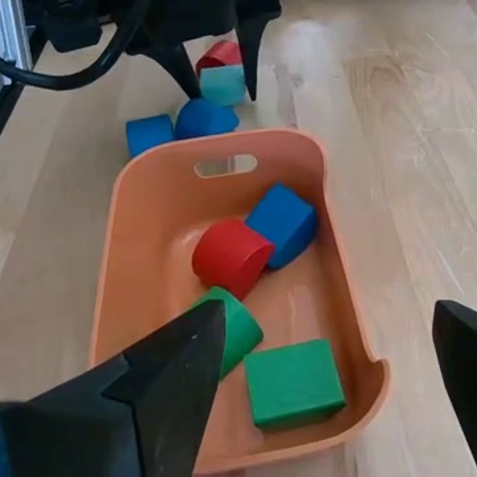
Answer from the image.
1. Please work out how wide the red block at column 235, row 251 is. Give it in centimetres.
Approx. 3.4 cm.
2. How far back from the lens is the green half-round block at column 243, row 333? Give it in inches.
Approx. 7.8 in.
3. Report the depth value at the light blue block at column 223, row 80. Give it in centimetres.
Approx. 32.7 cm.
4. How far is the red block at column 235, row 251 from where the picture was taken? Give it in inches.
Approx. 8.3 in.
